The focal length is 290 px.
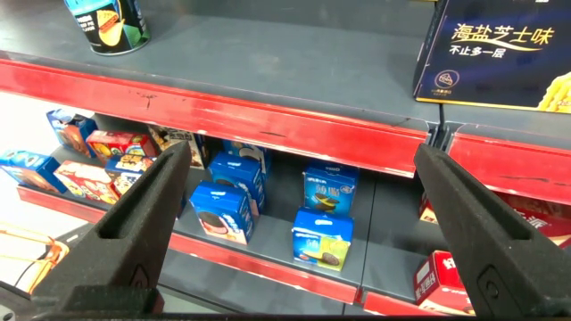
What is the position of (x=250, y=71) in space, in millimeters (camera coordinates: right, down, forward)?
(-34, -87, 287)

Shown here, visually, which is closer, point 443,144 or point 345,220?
point 443,144

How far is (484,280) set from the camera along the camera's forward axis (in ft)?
0.262

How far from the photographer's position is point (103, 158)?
0.742 meters

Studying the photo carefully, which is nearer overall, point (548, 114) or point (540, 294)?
point (540, 294)

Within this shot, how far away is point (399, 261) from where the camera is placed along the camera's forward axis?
0.561m

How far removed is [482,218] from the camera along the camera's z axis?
81 mm

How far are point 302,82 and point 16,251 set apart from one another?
110.6cm

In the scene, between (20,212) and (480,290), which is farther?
(20,212)

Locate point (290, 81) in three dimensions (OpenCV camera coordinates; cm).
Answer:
(0.5, -7.3, 26.9)

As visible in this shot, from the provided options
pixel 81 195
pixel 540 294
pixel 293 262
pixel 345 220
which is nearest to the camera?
pixel 540 294

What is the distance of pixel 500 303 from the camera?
7.3 cm

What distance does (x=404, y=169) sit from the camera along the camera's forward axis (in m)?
0.234

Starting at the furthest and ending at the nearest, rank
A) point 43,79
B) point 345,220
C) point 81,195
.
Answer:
point 81,195
point 345,220
point 43,79

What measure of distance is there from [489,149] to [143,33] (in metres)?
0.365

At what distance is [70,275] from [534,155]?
0.262m

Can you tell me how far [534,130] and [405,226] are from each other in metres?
0.435

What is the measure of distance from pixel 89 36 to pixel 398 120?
0.332 metres

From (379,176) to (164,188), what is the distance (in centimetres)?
64.5

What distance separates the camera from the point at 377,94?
0.248 m

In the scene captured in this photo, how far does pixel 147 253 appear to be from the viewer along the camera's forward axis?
81 millimetres

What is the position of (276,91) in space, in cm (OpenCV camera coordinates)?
(-0.8, -6.1, 25.9)

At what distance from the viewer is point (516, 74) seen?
20.4 cm
